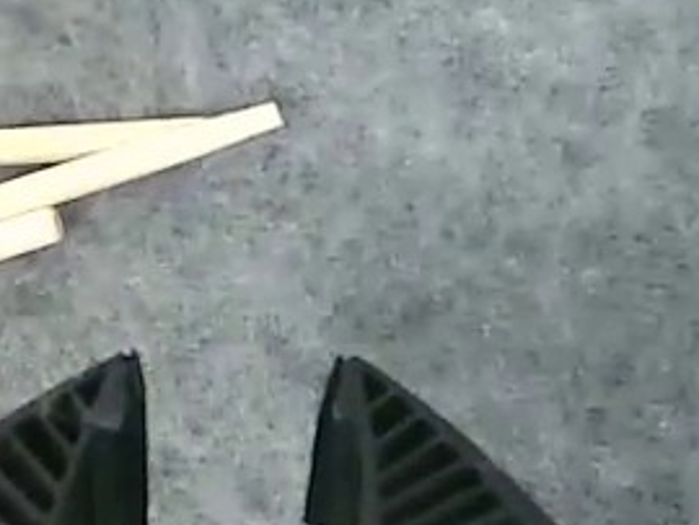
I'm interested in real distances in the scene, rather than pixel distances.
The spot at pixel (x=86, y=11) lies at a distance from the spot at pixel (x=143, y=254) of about 4.1cm.
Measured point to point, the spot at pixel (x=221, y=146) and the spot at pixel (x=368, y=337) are 3.7cm apart.
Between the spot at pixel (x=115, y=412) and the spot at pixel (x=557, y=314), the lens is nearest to the spot at pixel (x=115, y=412).
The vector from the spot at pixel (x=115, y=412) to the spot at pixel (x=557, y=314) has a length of 7.2cm.
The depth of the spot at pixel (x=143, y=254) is 17.5cm.
